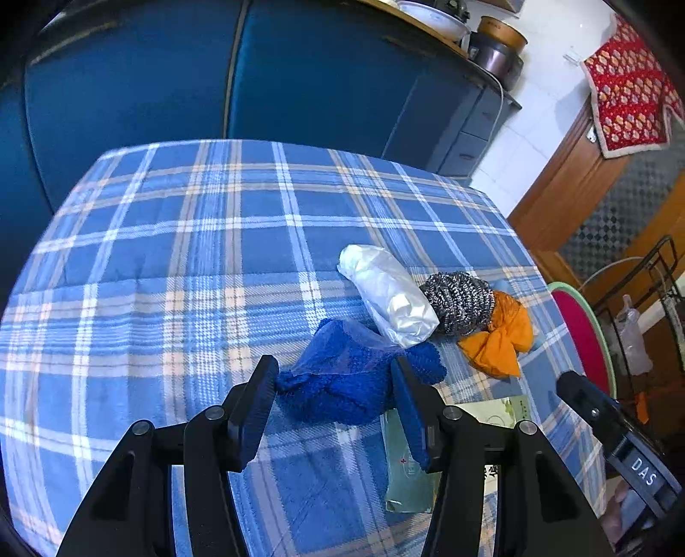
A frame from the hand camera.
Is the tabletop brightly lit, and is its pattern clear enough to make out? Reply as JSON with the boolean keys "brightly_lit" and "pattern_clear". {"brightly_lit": true, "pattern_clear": true}
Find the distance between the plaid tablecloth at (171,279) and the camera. 14.3 centimetres
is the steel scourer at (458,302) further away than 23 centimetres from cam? no
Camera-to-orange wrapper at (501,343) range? 16.2 centimetres
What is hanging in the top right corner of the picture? A red patterned cloth
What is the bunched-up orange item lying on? The checked tablecloth
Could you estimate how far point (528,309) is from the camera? 22.2 centimetres
